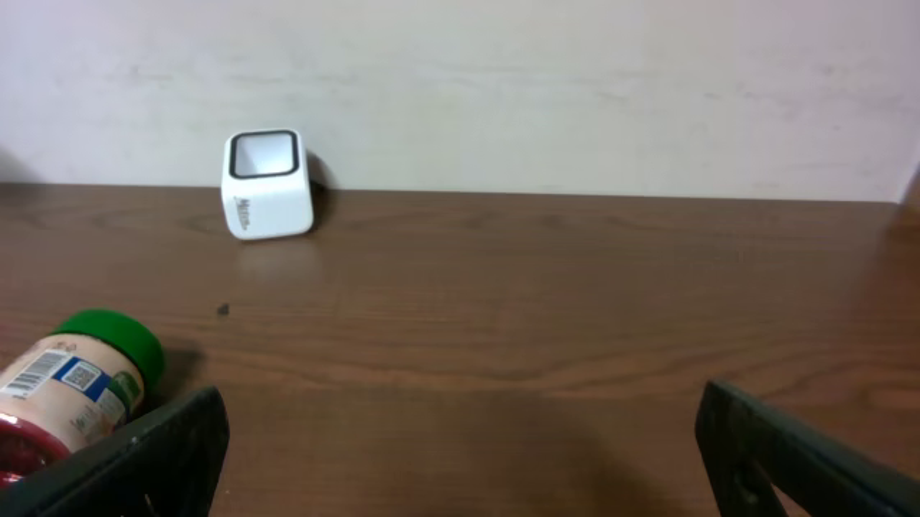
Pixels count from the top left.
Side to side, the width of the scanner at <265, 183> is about 8.7 centimetres.
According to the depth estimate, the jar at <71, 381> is 24.4 centimetres from the camera.
